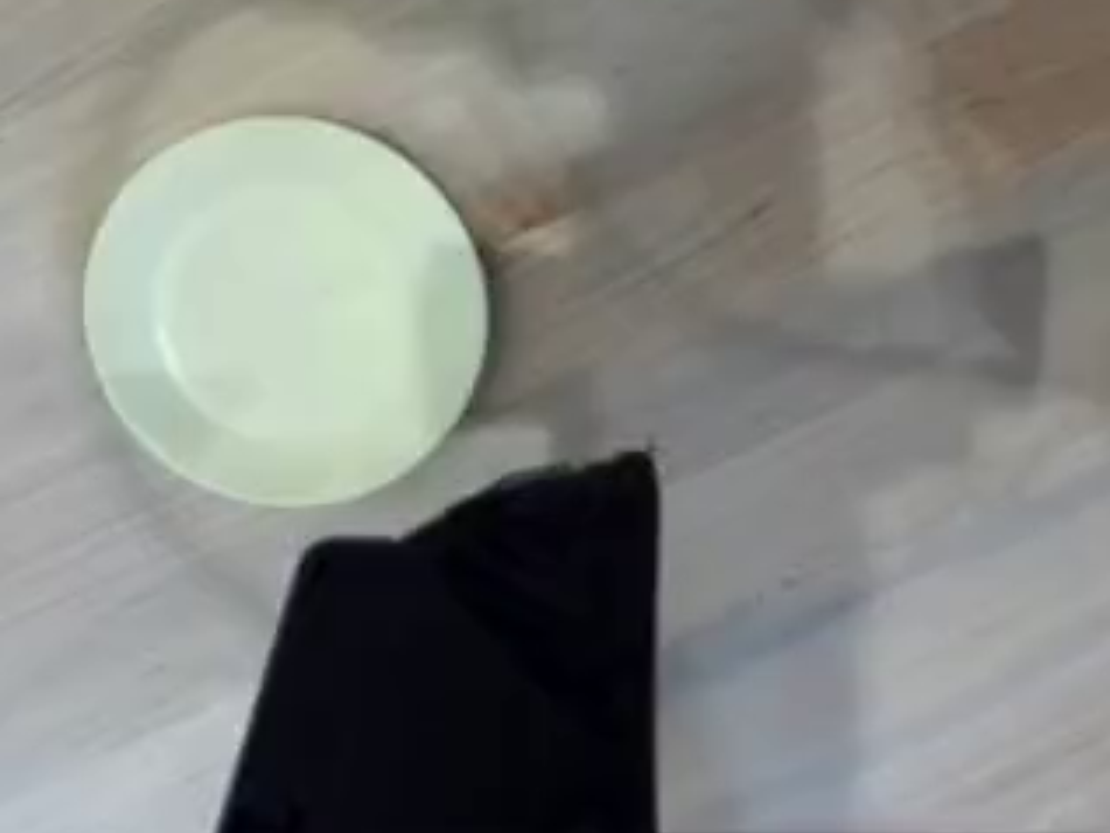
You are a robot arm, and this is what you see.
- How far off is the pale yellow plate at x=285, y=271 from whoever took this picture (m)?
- ~0.374 m
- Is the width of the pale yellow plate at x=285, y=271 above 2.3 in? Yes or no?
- yes
